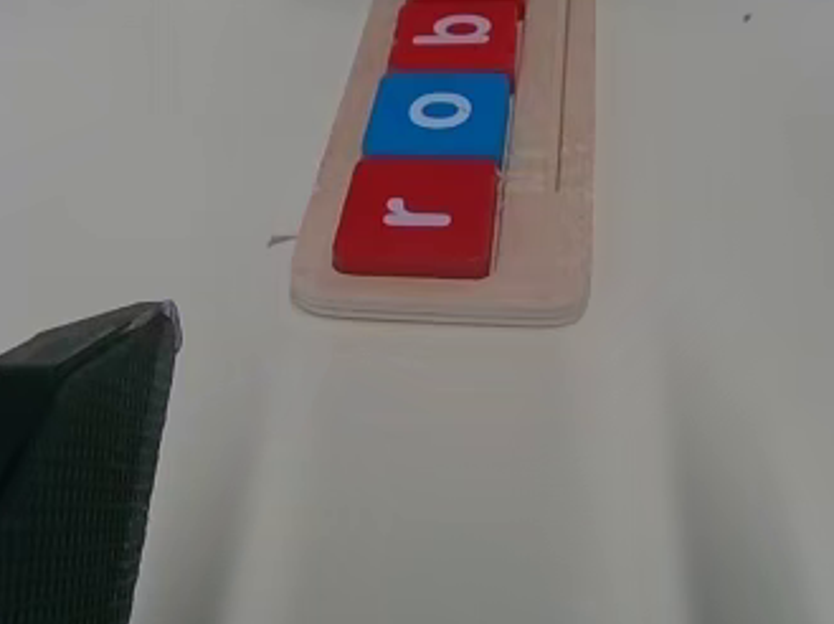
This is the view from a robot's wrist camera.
The vector from the red block located at column 419, row 216 to the wooden tray located at column 538, row 285 has a length of 2.9 cm.
The estimated width of the red block located at column 419, row 216 is 3.2 cm.
